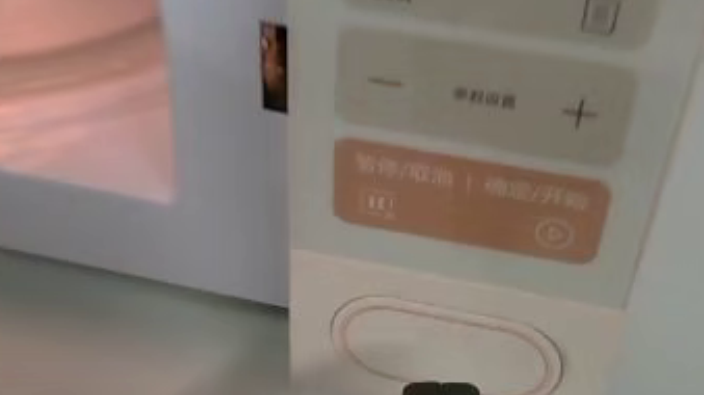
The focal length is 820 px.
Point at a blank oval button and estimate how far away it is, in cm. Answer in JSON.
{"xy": [408, 344], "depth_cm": 20.2}
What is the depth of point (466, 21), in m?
0.15
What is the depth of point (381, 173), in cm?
17.7
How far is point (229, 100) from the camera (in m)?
0.19
